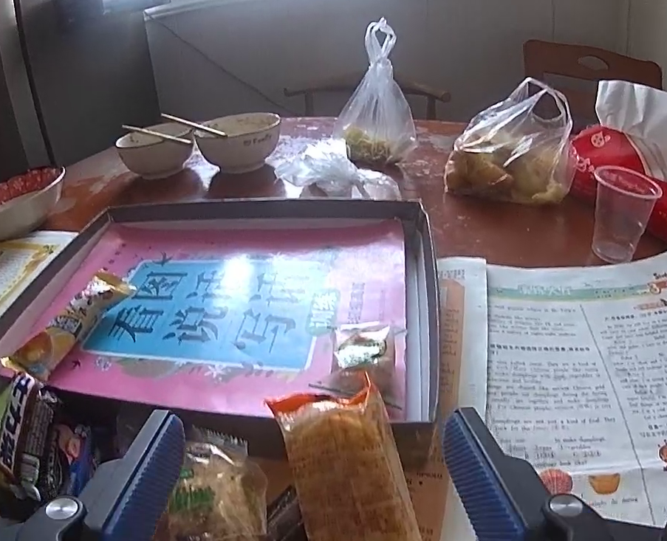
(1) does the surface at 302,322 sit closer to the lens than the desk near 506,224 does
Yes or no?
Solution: yes
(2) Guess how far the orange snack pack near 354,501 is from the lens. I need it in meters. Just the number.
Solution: 0.157
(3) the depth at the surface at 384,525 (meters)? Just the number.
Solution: 0.153
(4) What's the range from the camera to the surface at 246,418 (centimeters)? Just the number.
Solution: 19.8
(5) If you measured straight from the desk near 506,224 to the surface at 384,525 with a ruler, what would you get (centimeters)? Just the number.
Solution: 33.7
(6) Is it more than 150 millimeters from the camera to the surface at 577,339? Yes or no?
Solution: yes
